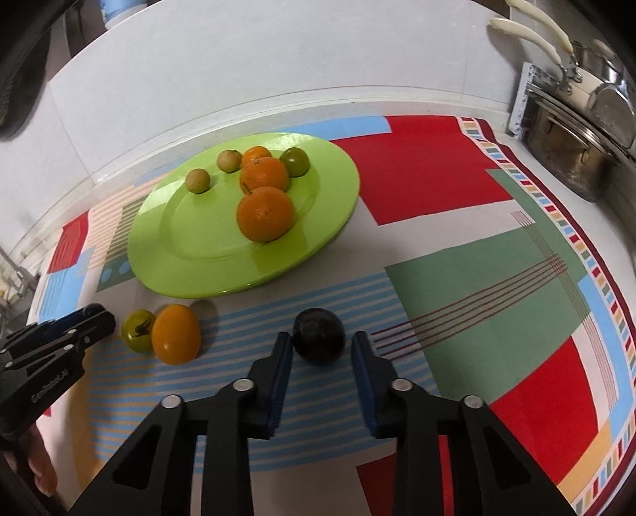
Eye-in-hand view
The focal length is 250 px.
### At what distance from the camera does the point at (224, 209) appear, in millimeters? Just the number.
199

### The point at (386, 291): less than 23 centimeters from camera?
Yes.

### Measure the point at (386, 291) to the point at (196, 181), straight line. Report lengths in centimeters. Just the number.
20.1

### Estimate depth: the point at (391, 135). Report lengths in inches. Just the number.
10.3

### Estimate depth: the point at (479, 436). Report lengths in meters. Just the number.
0.048

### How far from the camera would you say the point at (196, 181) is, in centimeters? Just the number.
20.7

